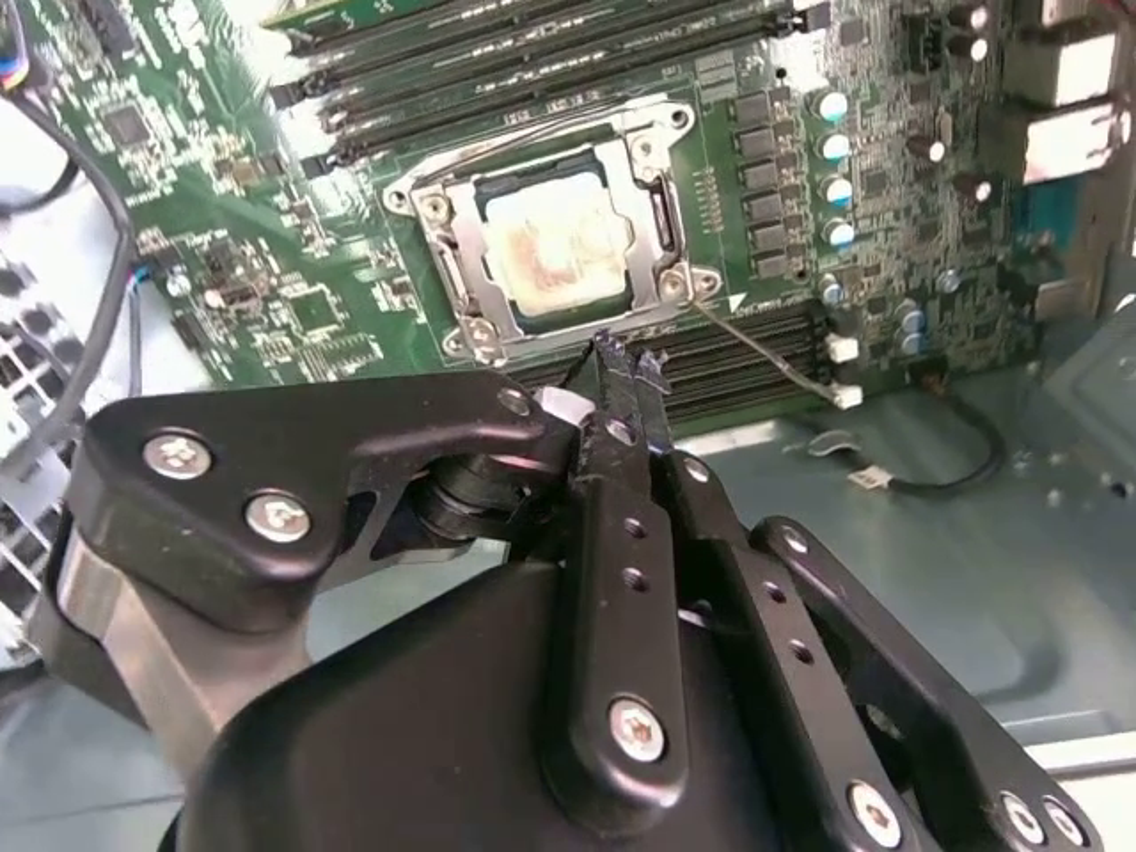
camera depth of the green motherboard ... 23.0 centimetres
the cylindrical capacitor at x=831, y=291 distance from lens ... 24.0 centimetres
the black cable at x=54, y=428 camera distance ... 20.5 centimetres
